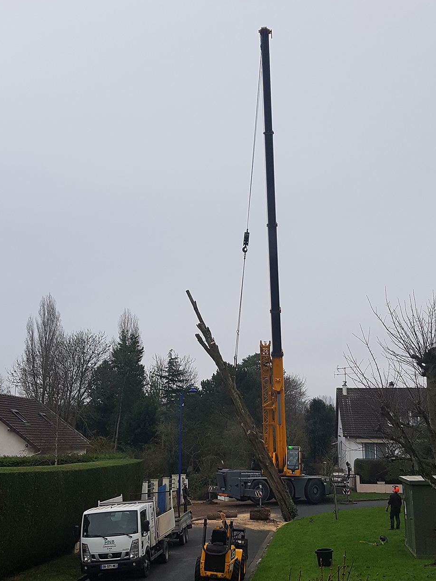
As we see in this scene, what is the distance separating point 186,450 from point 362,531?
25346mm

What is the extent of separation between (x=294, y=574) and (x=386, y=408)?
587 cm

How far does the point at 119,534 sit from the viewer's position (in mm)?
15079

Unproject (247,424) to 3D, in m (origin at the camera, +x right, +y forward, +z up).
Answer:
(1.21, 23.33, -5.49)

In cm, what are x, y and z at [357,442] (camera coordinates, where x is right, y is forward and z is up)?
(997, 4075, -1085)

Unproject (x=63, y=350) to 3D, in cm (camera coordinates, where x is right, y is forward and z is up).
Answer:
(-1257, 4655, -494)

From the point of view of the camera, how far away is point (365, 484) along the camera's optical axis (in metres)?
36.2

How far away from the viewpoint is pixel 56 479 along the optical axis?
17.8 metres

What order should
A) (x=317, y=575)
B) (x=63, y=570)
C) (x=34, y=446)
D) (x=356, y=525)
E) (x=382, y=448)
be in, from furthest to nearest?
(x=382, y=448)
(x=34, y=446)
(x=356, y=525)
(x=63, y=570)
(x=317, y=575)

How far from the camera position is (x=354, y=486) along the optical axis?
36417 millimetres

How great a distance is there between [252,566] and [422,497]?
5211 mm

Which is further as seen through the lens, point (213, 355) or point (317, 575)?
point (213, 355)

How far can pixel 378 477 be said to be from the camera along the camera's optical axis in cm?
3676

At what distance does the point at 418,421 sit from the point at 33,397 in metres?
33.7

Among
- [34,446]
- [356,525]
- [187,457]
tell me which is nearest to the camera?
[356,525]

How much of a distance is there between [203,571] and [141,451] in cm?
3061

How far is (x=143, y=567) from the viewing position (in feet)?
48.9

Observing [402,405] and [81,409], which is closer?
[402,405]

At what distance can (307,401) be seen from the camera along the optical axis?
73.1m

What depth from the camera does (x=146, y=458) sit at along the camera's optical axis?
135 feet

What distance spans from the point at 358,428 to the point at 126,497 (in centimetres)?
2171

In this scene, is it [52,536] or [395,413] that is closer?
[395,413]

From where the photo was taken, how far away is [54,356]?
4605 cm
